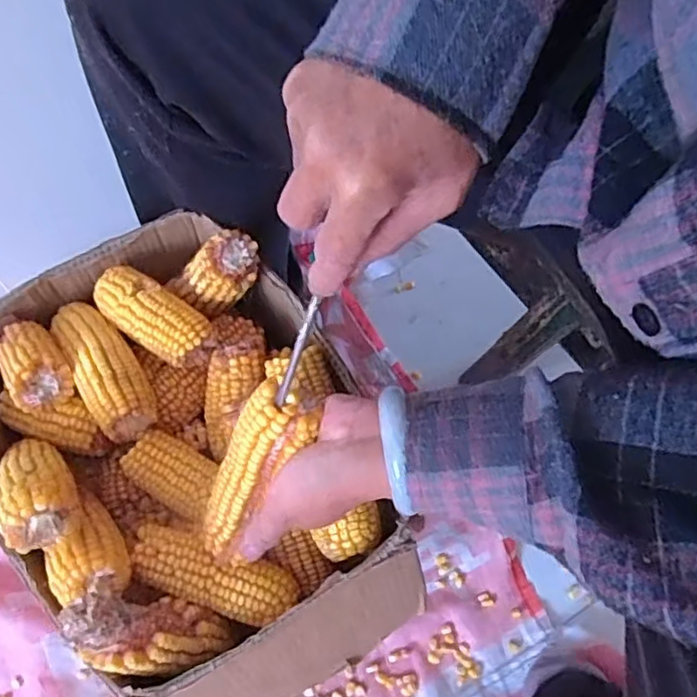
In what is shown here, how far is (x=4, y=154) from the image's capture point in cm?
60.3

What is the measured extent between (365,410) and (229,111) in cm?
21.5

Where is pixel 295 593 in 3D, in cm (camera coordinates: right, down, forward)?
(-3.8, 17.4, 42.2)

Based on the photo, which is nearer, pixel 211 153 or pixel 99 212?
pixel 211 153

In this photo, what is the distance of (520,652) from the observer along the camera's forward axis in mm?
609

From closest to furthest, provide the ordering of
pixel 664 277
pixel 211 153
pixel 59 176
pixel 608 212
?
pixel 664 277 → pixel 608 212 → pixel 211 153 → pixel 59 176

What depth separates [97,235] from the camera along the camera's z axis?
0.72m

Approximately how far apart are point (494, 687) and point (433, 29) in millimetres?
585

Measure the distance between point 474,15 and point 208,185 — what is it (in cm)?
29.2

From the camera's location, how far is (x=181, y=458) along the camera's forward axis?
17.96 inches

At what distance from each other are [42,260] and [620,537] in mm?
657

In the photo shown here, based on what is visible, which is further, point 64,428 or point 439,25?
point 64,428

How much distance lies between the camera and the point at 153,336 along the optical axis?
467 millimetres

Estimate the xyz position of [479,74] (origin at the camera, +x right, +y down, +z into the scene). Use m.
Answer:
(0.045, -0.095, 0.229)

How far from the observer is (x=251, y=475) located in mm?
364

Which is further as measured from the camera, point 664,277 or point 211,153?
point 211,153

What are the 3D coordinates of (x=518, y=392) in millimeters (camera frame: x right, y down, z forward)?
(85, 23, 318)

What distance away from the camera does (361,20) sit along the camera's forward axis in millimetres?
236

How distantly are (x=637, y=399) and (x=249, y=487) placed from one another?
0.22 metres

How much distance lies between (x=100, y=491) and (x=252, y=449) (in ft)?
0.69

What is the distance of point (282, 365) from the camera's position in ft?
1.45

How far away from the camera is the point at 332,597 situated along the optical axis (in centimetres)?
38.2

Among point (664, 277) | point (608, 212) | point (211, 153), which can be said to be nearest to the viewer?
point (664, 277)
